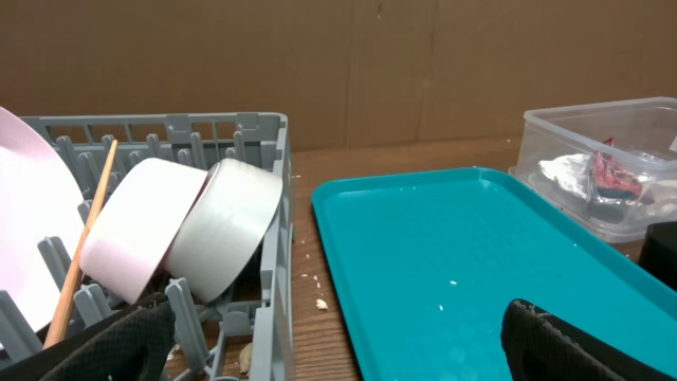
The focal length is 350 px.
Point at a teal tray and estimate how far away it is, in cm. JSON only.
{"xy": [447, 242], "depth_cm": 39.1}
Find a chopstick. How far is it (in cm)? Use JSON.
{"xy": [57, 331], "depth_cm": 21.5}
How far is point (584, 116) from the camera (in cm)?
52.7
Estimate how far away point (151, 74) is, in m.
0.515
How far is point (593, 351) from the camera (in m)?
0.065
